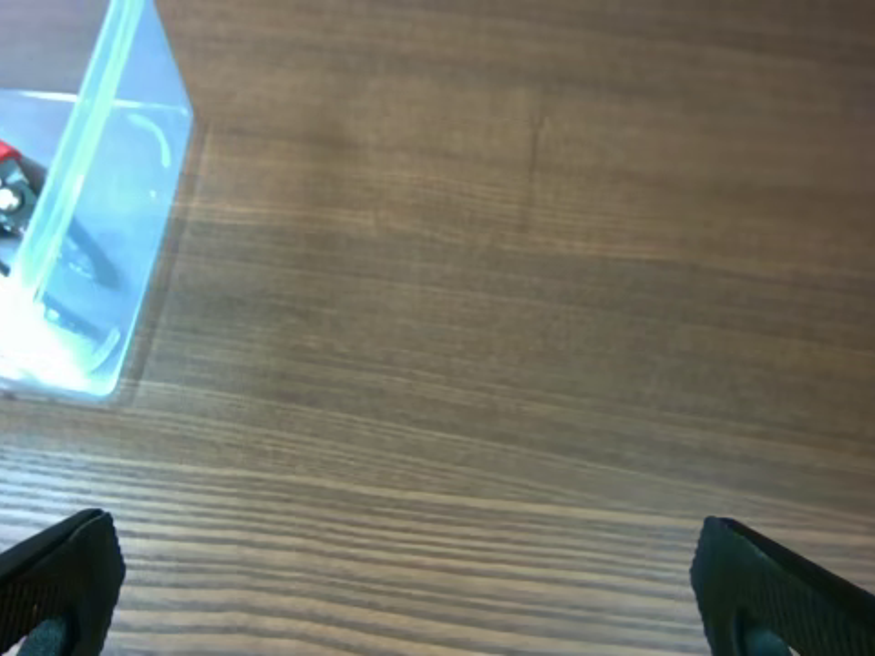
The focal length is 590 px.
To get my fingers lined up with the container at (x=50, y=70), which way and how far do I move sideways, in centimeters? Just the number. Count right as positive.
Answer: -20
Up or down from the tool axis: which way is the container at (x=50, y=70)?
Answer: up
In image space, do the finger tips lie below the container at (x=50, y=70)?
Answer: yes
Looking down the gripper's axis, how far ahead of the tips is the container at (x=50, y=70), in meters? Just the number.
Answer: 0.28
